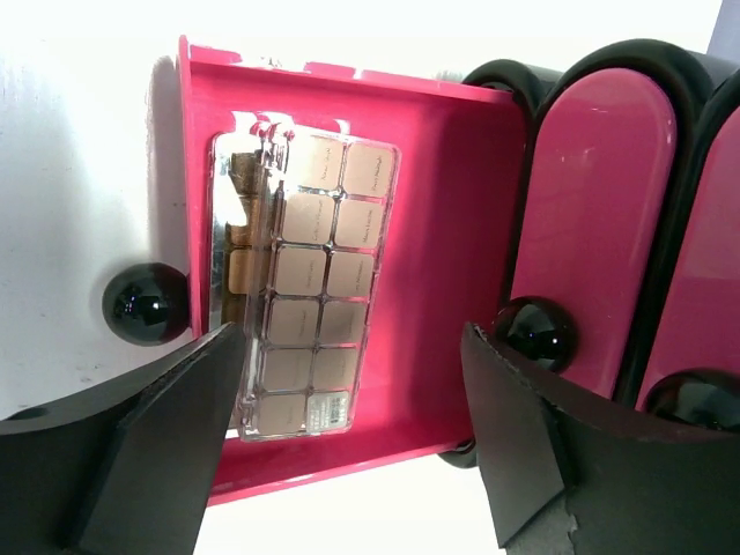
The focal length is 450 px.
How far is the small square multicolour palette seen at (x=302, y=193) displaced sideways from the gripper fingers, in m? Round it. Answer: 0.02m to the left
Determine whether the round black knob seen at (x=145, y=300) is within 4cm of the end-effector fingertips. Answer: no
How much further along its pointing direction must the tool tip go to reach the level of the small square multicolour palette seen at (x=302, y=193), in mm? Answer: ~47mm
